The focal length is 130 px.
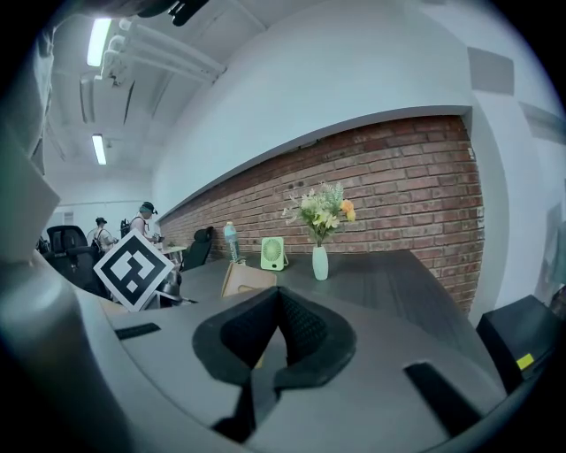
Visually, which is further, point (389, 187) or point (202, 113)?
point (202, 113)

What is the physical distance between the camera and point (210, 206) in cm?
137.8

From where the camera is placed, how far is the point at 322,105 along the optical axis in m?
0.549

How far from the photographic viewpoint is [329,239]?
2.448 ft

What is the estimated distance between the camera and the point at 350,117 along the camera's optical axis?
49.2 cm

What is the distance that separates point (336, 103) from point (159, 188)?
351.5 cm

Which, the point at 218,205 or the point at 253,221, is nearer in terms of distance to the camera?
the point at 253,221

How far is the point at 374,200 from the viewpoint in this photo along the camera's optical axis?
603 millimetres

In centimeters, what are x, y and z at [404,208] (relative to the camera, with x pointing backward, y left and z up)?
(-52.5, -60.5, 7.6)

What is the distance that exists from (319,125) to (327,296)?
2.464 ft

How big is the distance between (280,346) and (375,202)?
2.340 ft

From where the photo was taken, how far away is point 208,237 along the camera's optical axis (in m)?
1.234

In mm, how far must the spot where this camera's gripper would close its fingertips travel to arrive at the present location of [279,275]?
491

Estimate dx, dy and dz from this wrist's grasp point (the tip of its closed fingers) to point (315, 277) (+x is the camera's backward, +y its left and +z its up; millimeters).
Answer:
(-388, -135, -158)

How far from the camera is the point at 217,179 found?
3.485 ft

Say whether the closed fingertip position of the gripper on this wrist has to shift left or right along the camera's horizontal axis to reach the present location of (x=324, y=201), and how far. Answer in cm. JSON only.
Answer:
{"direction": "right", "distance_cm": 12.9}

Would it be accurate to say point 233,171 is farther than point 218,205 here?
No

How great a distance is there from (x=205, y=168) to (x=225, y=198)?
0.363 metres

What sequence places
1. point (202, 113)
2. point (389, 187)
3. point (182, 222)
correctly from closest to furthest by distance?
point (389, 187)
point (202, 113)
point (182, 222)

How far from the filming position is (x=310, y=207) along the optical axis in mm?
391

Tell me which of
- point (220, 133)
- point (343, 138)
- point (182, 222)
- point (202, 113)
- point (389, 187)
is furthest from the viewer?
point (182, 222)

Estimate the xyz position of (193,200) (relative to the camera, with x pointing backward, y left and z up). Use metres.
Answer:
(-1.606, 1.216, 0.316)

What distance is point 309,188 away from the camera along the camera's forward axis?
0.784m

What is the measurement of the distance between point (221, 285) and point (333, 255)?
59.0 cm

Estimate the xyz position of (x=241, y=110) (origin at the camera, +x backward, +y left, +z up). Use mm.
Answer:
(-830, 317, 882)

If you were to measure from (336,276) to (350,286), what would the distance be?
0.279ft

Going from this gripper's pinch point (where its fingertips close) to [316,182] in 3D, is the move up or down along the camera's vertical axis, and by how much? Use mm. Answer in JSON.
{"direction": "up", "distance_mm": 295}
